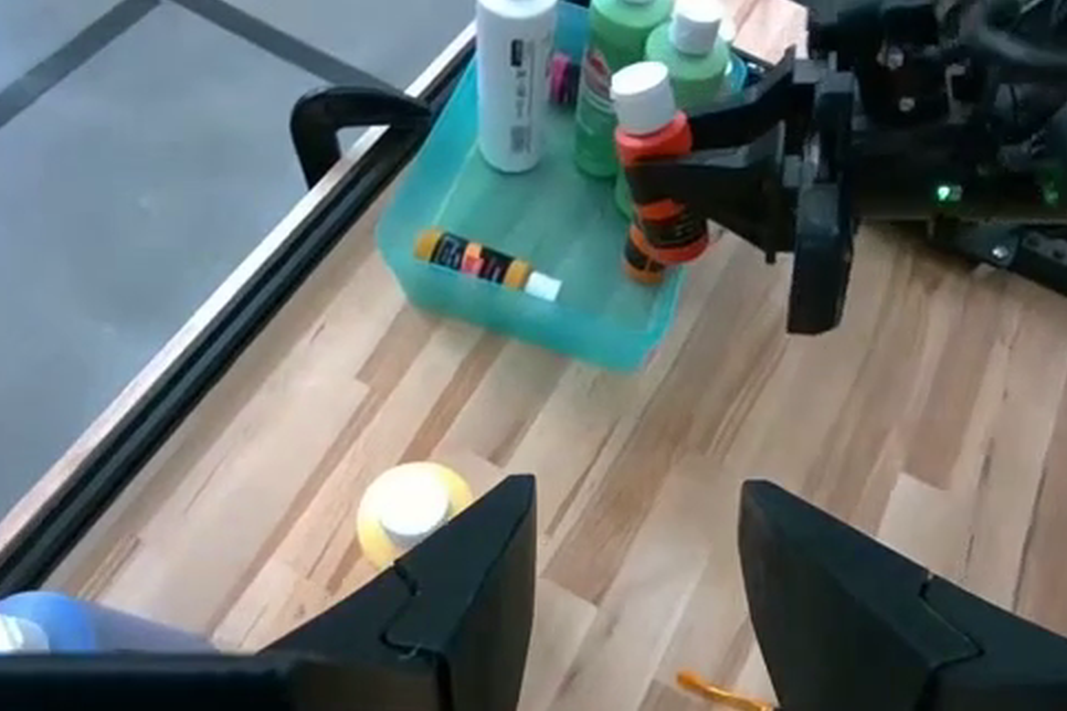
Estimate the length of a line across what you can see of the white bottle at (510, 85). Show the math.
Actual size: about 4.5 cm
Edges: (480, 85), (548, 85)
Size in pixels = 548 - 480 = 68 px
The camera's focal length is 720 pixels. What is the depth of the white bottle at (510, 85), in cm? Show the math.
Depth = focal length * actual size / size in pixels = 720 * 4.5 / 68 = 47.6 cm
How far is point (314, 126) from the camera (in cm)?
51.4
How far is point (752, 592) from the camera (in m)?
0.099
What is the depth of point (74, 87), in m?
1.607
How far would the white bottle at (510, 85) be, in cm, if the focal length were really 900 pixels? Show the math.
Depth = focal length * actual size / size in pixels = 900 * 4.5 / 68 = 59.6 cm
